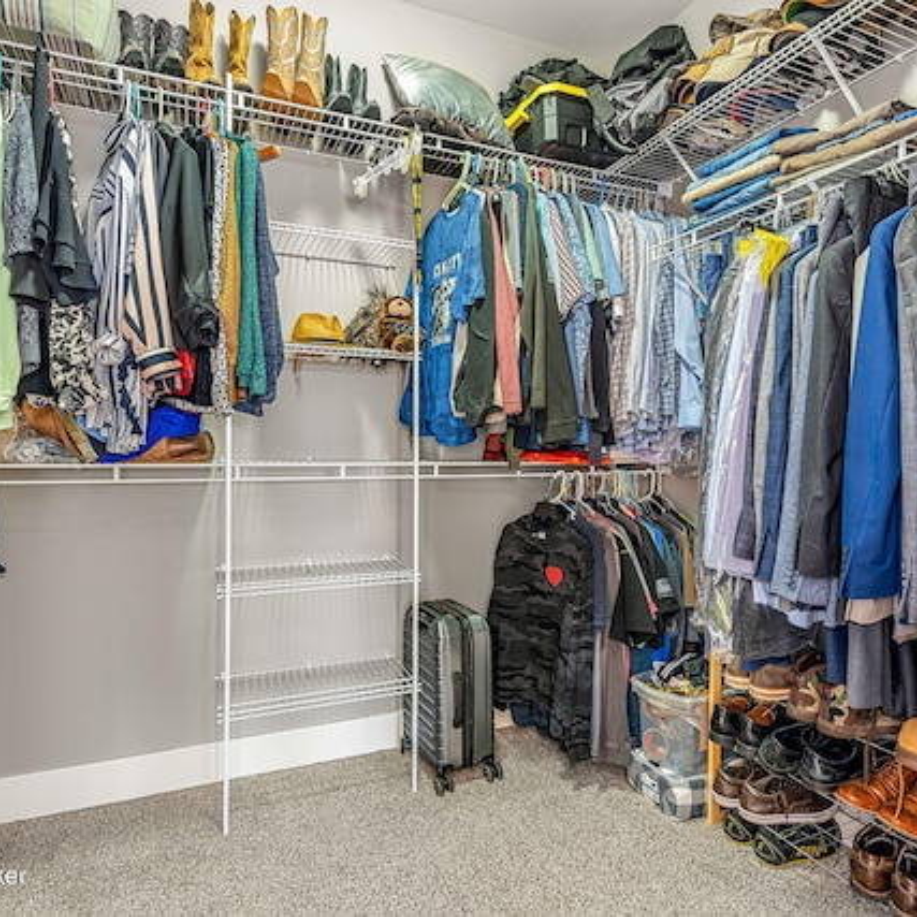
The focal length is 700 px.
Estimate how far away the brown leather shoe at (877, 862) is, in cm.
166.9
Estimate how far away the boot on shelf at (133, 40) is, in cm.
198.6
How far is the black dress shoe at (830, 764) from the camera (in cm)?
176.2
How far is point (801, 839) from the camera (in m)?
1.85
